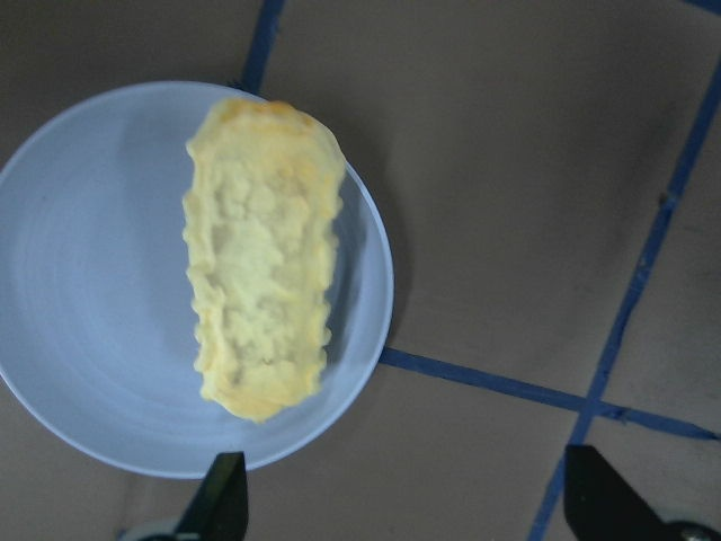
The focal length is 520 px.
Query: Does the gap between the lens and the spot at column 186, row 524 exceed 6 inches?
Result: No.
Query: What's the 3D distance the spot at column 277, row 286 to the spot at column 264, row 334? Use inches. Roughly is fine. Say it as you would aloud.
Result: One inch.
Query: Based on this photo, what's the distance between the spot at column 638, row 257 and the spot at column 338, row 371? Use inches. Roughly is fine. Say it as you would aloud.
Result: Seven inches.
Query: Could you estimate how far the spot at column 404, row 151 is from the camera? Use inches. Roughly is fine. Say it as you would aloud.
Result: Eleven inches.
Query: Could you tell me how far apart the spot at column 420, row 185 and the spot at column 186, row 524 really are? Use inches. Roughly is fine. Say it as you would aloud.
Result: Eight inches.
